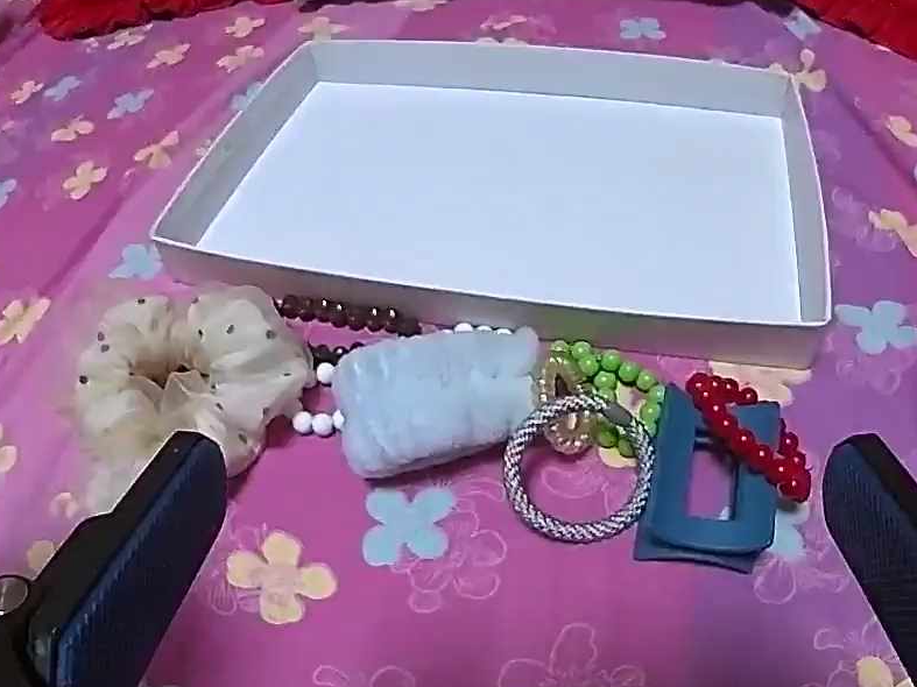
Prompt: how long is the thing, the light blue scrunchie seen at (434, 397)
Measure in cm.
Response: Roughly 7.3 centimeters.

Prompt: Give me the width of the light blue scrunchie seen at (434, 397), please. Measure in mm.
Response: 48 millimeters, roughly.

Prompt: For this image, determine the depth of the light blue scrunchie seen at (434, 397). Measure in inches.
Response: 10.2 inches, roughly.

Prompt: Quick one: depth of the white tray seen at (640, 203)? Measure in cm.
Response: Its depth is about 38.9 centimeters.

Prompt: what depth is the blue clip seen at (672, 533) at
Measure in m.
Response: I'd estimate 0.229 meters.

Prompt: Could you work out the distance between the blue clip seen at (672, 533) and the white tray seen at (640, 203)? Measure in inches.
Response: 7.9 inches

